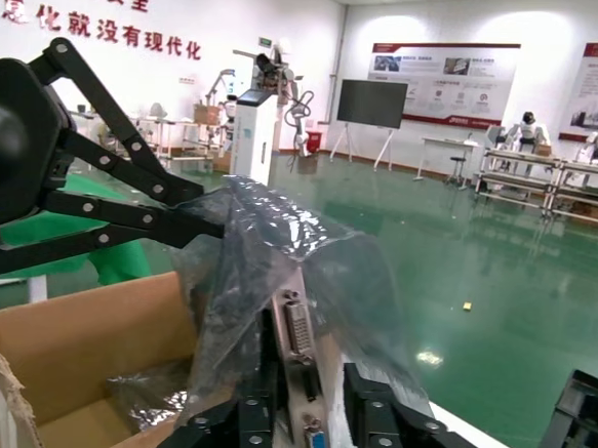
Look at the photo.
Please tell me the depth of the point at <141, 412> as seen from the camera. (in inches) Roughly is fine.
19
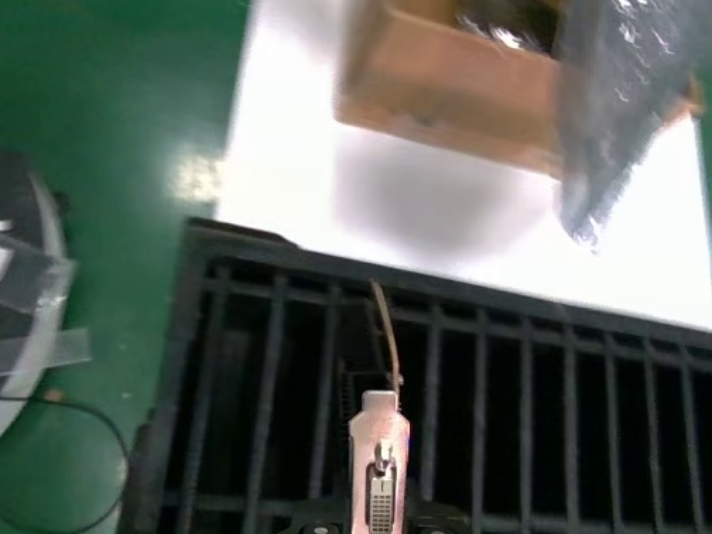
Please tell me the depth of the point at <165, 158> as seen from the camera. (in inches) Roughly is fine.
48
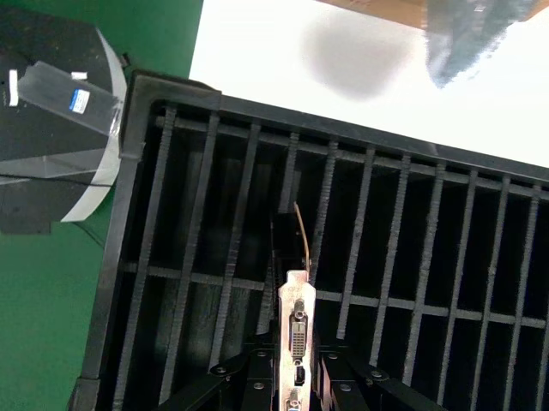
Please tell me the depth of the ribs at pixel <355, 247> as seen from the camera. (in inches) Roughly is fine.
13
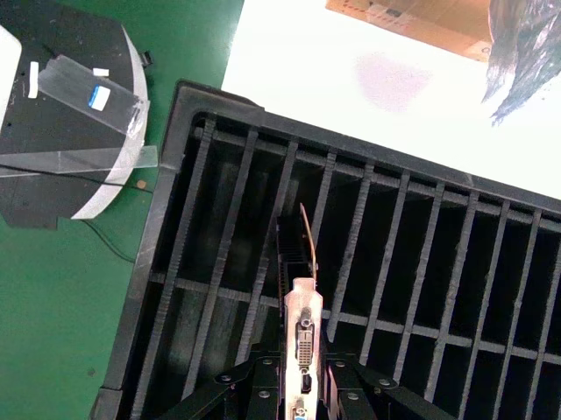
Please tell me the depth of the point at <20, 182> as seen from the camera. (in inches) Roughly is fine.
32
